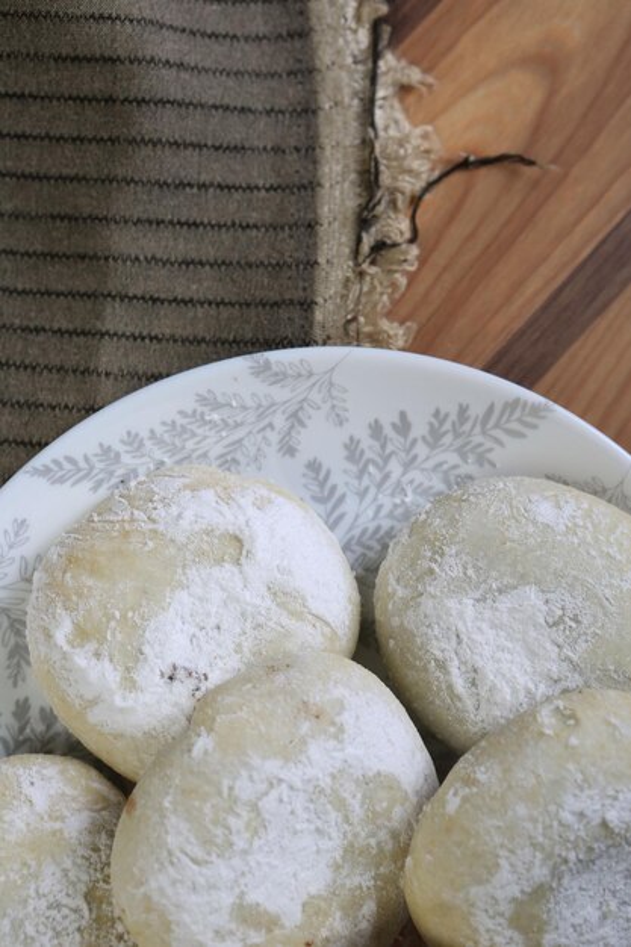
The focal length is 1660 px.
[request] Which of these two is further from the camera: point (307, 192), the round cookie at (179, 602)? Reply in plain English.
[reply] Depth comparison of point (307, 192) and the round cookie at (179, 602): the farther is point (307, 192).
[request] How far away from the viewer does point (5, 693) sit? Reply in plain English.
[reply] Looking through the camera, point (5, 693) is about 353 mm away.
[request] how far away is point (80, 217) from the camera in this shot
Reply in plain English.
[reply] Measured from the camera, point (80, 217) is 388 mm away.
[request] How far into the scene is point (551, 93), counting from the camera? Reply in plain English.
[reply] Point (551, 93) lies at roughly 387 mm from the camera.
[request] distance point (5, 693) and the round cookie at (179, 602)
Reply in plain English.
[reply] The estimated distance from the round cookie at (179, 602) to point (5, 693) is 53 mm.
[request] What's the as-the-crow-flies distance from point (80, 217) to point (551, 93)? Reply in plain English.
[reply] The real-world distance between point (80, 217) and point (551, 93) is approximately 113 mm.
